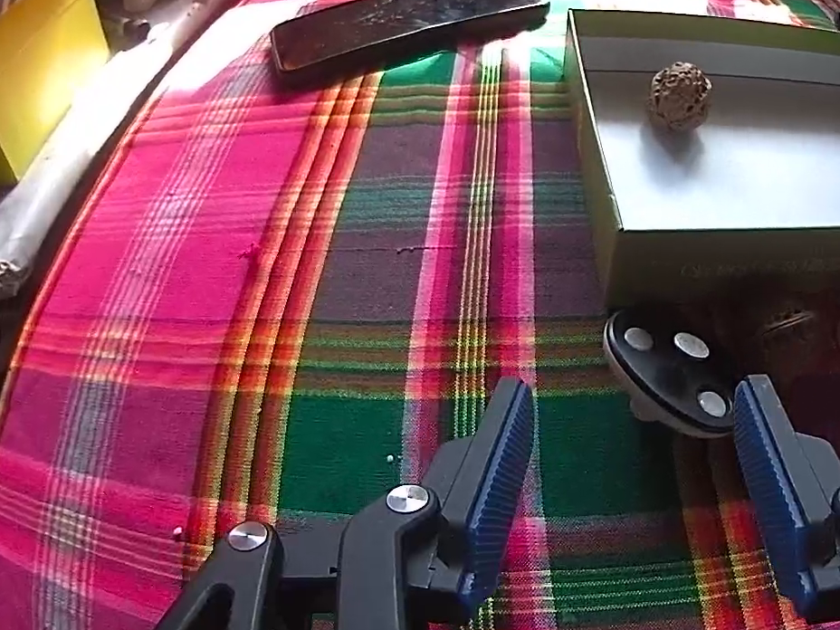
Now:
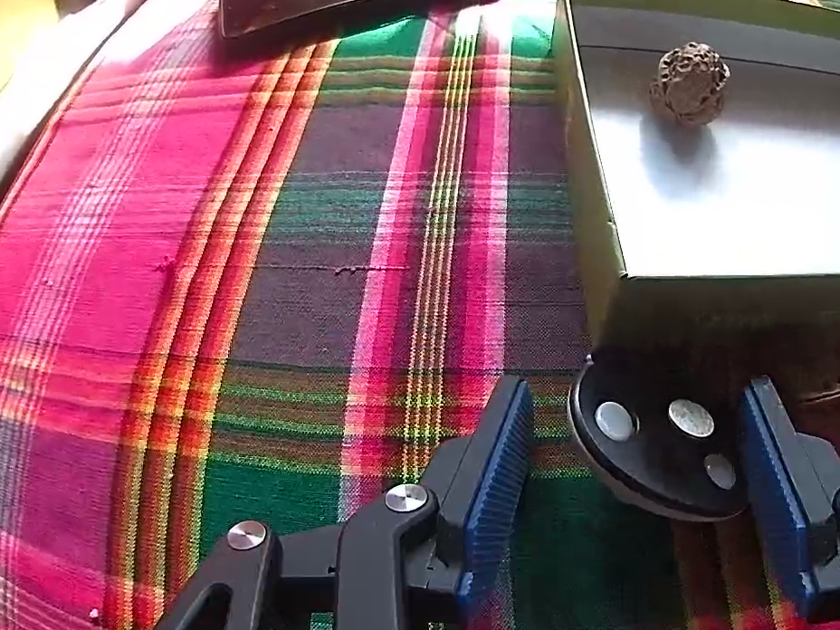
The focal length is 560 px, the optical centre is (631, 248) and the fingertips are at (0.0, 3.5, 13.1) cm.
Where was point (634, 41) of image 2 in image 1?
[632, 64]
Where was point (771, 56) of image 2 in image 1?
[755, 70]
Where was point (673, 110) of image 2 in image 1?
[665, 118]
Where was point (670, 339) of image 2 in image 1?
[663, 287]
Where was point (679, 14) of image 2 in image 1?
[672, 39]
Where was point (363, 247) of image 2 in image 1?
[418, 232]
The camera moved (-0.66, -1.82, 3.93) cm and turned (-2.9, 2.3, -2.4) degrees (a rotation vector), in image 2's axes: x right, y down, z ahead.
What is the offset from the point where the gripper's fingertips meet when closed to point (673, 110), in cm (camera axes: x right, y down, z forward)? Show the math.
Match in image 1: (665, 118)
Lens distortion: small
With the camera's turn undone = (665, 118) rotated by (2.9, -2.3, 2.4) degrees = (649, 89)
Shift in x = 649 - 673 = -24 px
Pixels from centre = 649 - 631 = 18 px
Depth = (focal length * move right - pixels from centre * move ahead) / shift = (560 * (-0.66) - 18 * 3.93) / (-24) = (-369.6 - 70.74) / (-24) = -440.34 / (-24) = 18.3 cm
Right of the camera = (x - centre x) * depth / focal length = (673 - 631) * 18.3 / 560 = 1.4 cm
Down from the camera = (y - centre y) * depth / focal length = (110 - 248) * 18.3 / 560 = -4.5 cm
From the fingertips = (right, down, depth) - fingertips = (1.4, -4.5, 18.3) - (0.0, 3.5, 13.1) = (1.4, -8.0, 5.2) cm
Would the fingertips close on that exact spot? no
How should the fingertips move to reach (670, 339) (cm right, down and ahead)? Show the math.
Match in image 1: (663, 287)
Lens distortion: small
With the camera's turn undone = (663, 287) rotated by (2.9, -2.3, 2.4) degrees = (639, 259)
Shift in y = 259 - 339 = -80 px
Pixels from centre = 259 - 248 = 11 px
Depth = (focal length * move down - pixels from centre * move ahead) / shift = (560 * (-1.82) - 11 * 3.93) / (-80) = (-1019.2 - 43.23) / (-80) = -1062.43 / (-80) = 13.3 cm
Right of the camera = (x - centre x) * depth / focal length = (670 - 631) * 13.3 / 560 = 0.9 cm
Down from the camera = (y - centre y) * depth / focal length = (339 - 248) * 13.3 / 560 = 2.2 cm
From the fingertips = (right, down, depth) - fingertips = (0.9, 2.2, 13.3) - (0.0, 3.5, 13.1) = (0.9, -1.3, 0.2) cm
Would the fingertips close on that exact spot? maybe
